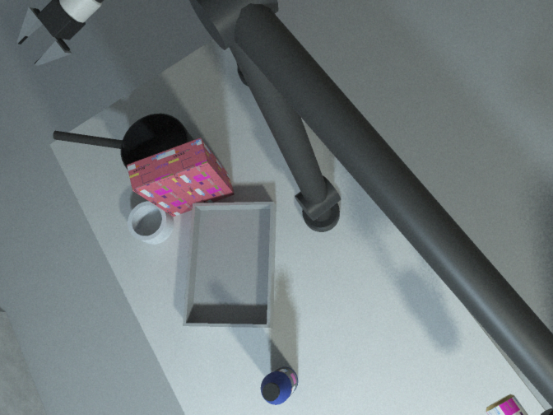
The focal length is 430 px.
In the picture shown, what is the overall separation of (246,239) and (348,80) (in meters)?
1.31

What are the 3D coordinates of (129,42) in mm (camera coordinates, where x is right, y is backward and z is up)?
(-787, -2333, 885)

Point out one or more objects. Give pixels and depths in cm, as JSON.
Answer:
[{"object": "tray", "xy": [231, 265], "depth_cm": 102.2}, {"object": "bottle", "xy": [279, 385], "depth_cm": 78.7}, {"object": "box", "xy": [180, 178], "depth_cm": 89.7}]

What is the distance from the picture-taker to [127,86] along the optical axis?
225.7 centimetres

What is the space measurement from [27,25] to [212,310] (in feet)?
2.38

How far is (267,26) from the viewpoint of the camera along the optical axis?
440 mm

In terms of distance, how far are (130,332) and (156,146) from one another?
1084 millimetres

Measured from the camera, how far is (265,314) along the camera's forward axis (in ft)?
3.21

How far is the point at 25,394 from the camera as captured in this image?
182.3 centimetres

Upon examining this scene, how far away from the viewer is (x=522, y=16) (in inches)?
78.98

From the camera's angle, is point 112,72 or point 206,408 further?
point 112,72

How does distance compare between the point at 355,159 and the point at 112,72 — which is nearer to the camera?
the point at 355,159

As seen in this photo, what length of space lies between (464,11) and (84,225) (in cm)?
209.7

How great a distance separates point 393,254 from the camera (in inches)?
38.21

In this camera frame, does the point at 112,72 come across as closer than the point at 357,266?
No

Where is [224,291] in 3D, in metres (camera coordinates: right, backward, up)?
(-0.121, -1.008, -0.195)

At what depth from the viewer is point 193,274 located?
1017 millimetres

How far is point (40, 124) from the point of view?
227.8 centimetres
